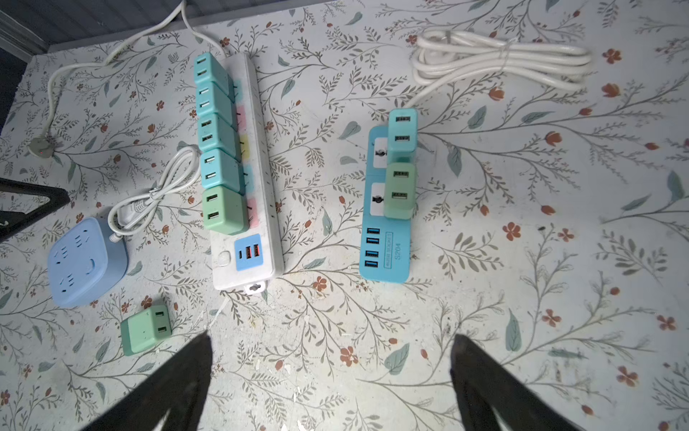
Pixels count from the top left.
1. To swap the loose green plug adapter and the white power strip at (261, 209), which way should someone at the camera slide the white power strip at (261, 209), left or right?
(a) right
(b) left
(b) left
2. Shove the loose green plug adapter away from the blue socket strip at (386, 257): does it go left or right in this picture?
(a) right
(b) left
(b) left
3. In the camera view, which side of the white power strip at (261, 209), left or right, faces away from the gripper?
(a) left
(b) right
(a) left
